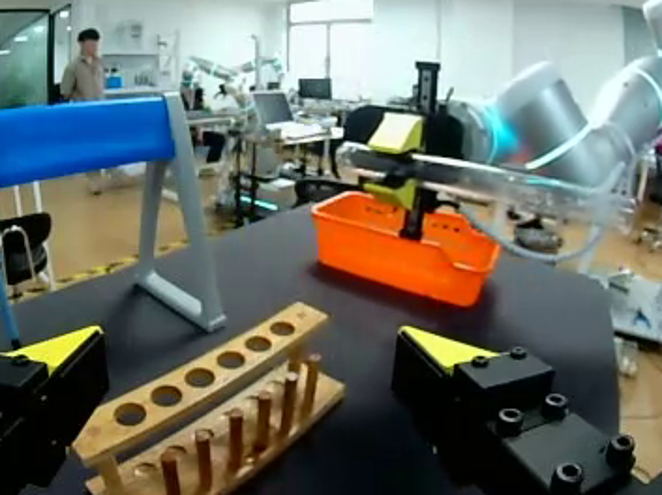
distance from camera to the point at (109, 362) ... 367 millimeters
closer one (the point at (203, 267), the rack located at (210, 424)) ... The rack located at (210, 424)
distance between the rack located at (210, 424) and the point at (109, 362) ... 147 millimeters
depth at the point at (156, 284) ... 509 millimeters
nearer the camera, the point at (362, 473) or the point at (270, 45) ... The point at (362, 473)
